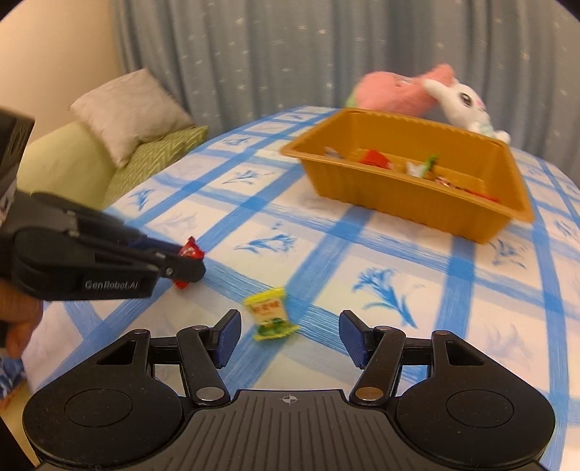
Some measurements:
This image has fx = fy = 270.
Prompt: How far is the surface at <297, 101> located from the surface at <309, 117>? A rough figure will do.
Response: 244 mm

Prompt: What is the distance between the camera and the surface at <335, 307>? A rough figure will do.
Response: 197 mm

Prompt: Measure the surface at <156, 176> to the surface at <105, 263>, straight line. A rough figure will do.
Response: 337 mm

Prompt: Looking at this photo, what's the depth of the surface at <105, 263>? A rough figure will do.
Response: 117 mm

